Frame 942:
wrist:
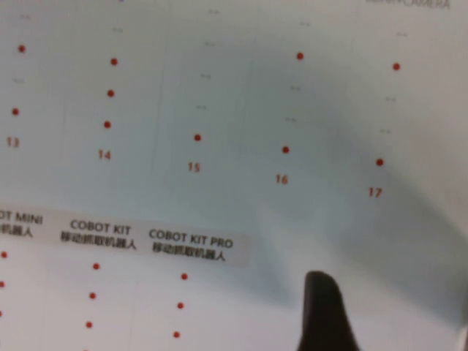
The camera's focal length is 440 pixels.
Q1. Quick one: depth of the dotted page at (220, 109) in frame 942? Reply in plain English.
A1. The depth is 14.6 cm.

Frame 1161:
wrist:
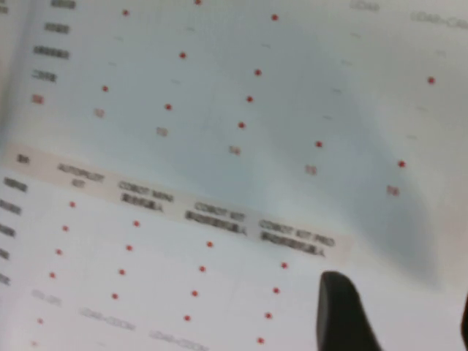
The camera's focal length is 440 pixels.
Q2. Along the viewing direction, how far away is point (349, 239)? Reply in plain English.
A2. Its depth is about 15.6 cm.

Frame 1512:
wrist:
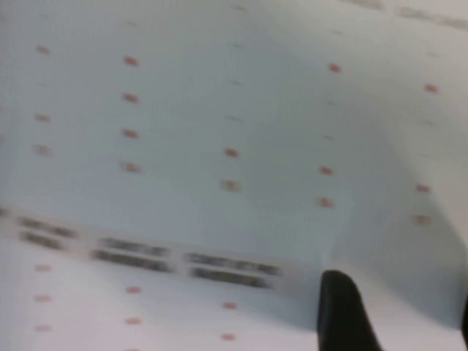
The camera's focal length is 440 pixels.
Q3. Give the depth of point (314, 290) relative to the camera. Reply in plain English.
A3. It's 12.6 cm away.

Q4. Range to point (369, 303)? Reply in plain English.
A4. Point (369, 303) sits about 12.6 cm away.

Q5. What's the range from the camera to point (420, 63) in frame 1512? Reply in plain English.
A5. 12.7 cm from the camera.

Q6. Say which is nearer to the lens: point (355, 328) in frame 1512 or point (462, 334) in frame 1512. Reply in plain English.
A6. Closer: point (355, 328) in frame 1512

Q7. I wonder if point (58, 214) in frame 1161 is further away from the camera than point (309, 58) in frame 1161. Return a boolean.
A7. true

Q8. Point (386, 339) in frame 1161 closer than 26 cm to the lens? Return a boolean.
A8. true

